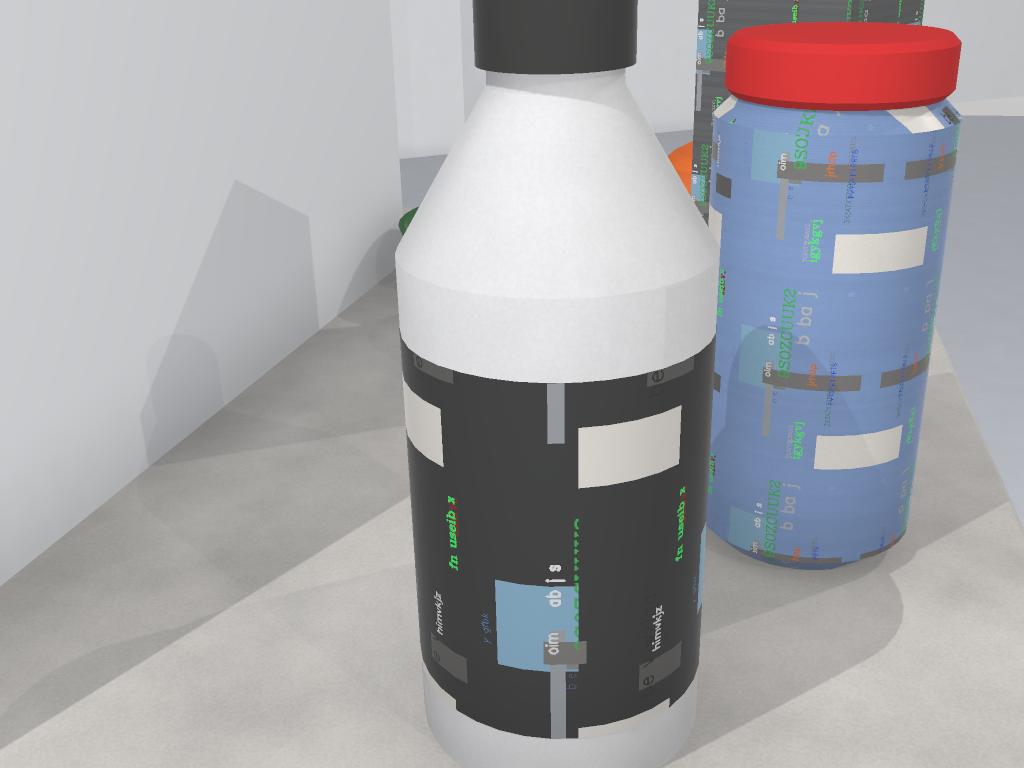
Depth-wise, of the bottle at pixel column 558, row 407 and the surface at column 779, row 435, the nearer is the bottle at pixel column 558, row 407.
For the surface at column 996, row 449 versus the jar at pixel column 826, row 282, the deeper object is the surface at column 996, row 449.
Out of the surface at column 274, row 514 and the surface at column 518, row 677, the one further from the camera is the surface at column 274, row 514.
The surface at column 669, row 145 sits 414.7 centimetres from the camera.
